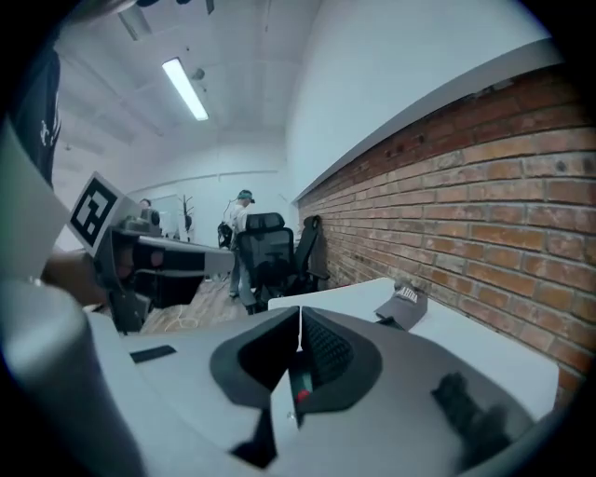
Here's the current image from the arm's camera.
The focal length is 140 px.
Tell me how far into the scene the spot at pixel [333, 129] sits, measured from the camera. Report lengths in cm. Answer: 79 centimeters.
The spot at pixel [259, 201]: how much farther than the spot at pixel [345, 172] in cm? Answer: Estimated 195 centimeters.
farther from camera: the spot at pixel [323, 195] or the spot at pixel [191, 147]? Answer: The spot at pixel [191, 147] lies farther out.
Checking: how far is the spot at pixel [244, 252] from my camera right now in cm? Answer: Around 115 centimeters.
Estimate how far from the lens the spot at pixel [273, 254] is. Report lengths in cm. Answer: The spot at pixel [273, 254] sits about 127 centimeters away.
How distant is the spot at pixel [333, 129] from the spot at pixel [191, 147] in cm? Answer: ~354 centimeters
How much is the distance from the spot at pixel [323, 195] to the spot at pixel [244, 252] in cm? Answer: My estimate is 102 centimeters.
